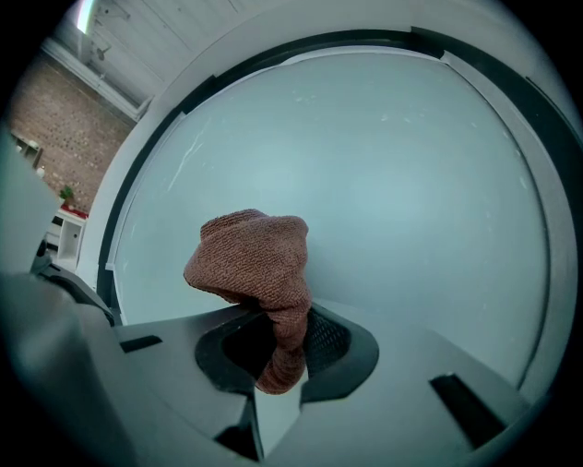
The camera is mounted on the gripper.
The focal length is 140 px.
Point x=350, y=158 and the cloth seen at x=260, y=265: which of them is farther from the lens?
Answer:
Point x=350, y=158.
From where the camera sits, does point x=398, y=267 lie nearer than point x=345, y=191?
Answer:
Yep.
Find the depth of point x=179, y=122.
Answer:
Approx. 0.748m.
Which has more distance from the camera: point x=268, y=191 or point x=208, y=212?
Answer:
Point x=208, y=212.
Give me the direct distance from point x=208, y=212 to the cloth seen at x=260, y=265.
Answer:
Approx. 0.181m.
